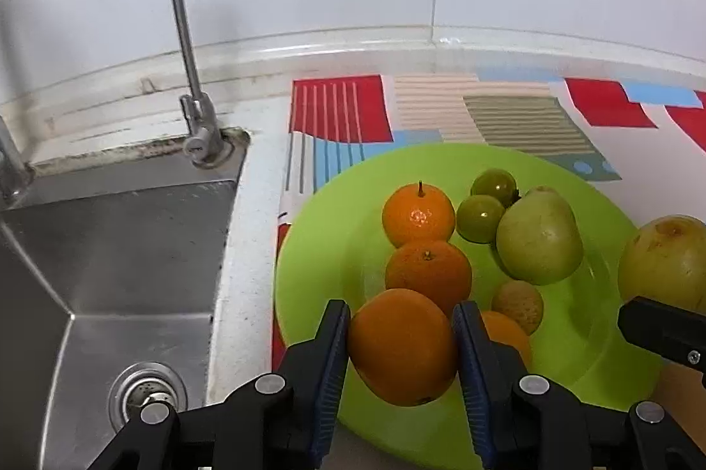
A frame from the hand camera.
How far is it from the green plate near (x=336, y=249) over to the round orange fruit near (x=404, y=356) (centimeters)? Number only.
12.3
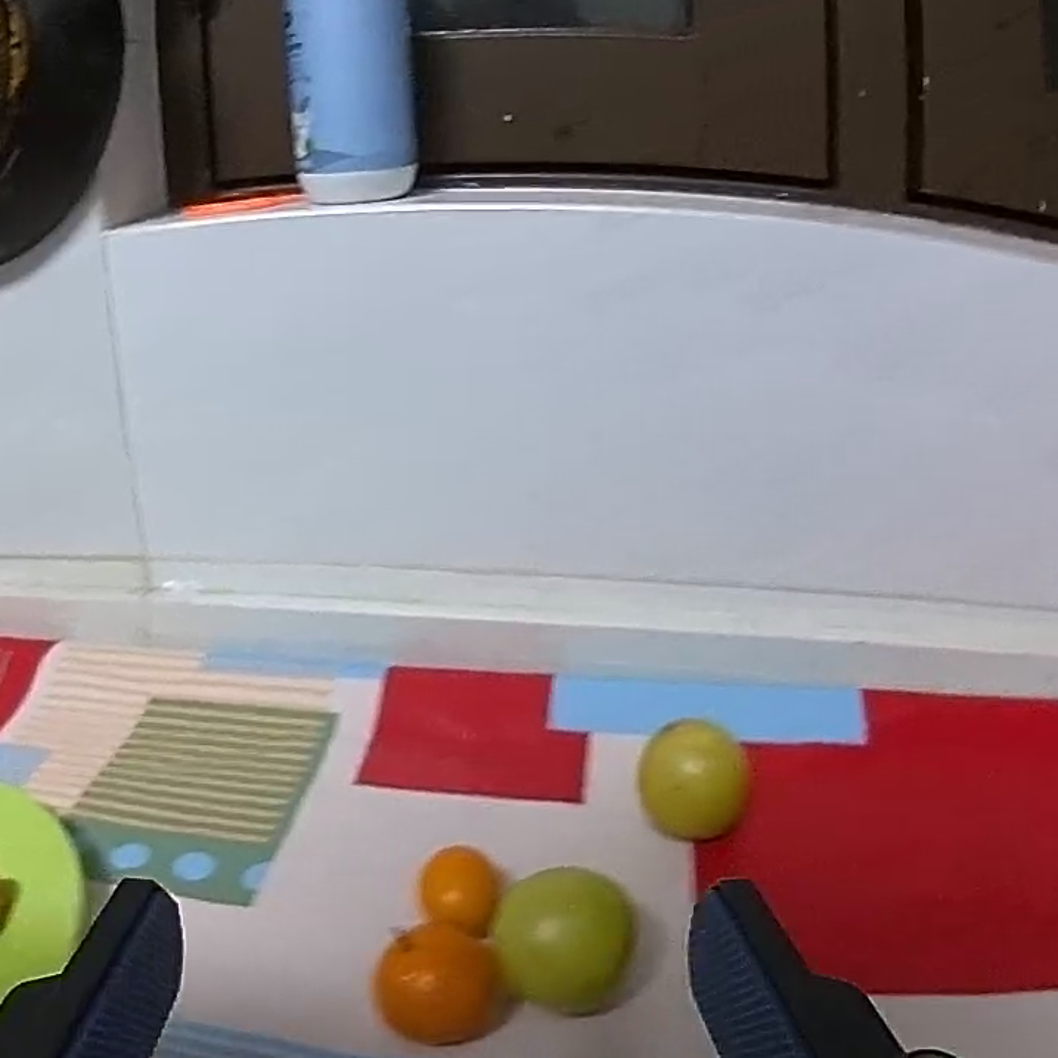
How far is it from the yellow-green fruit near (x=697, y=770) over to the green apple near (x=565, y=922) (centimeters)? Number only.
10.5
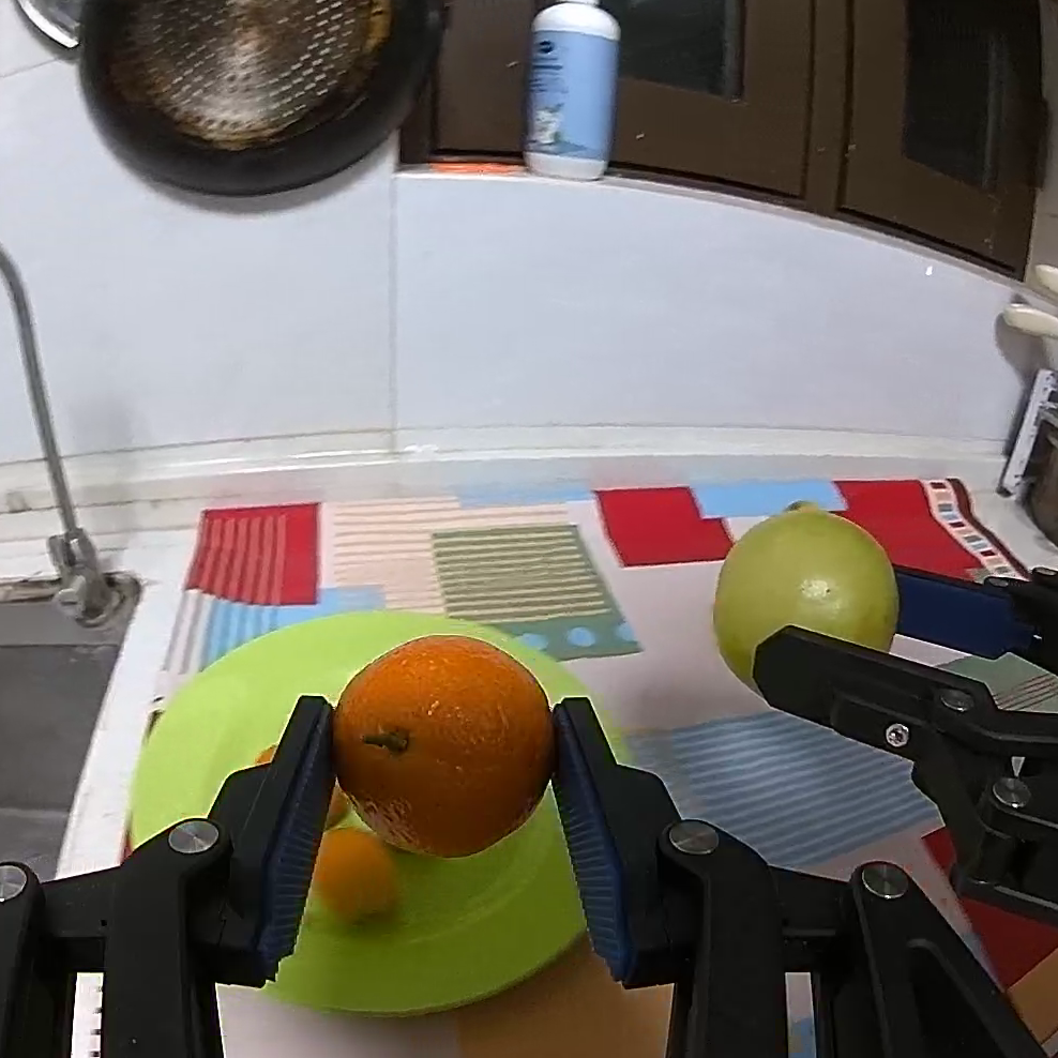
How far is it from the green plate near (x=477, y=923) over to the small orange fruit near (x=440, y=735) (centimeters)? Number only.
16.3
